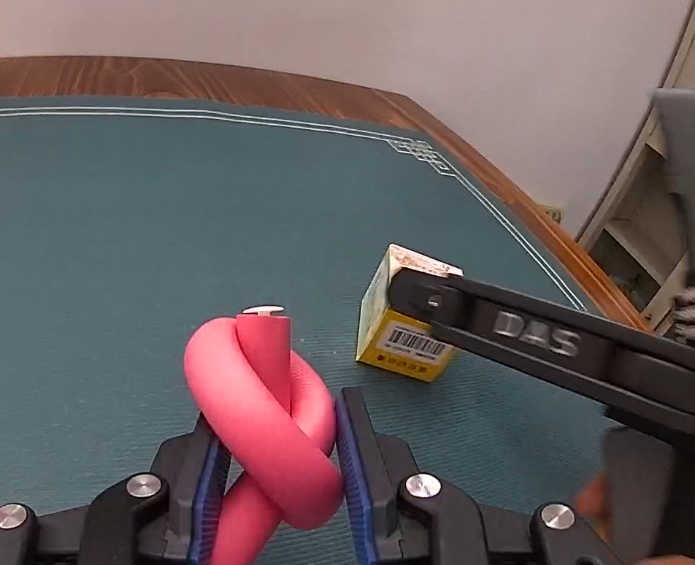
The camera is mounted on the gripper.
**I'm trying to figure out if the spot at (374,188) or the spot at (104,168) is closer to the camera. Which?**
The spot at (104,168) is closer to the camera.

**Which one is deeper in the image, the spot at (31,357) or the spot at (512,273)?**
I'd go with the spot at (512,273).

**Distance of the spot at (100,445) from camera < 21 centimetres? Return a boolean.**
True

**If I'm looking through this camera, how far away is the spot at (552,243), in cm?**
The spot at (552,243) sits about 47.6 centimetres away.

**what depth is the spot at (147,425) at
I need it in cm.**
Estimated at 16.4 centimetres.

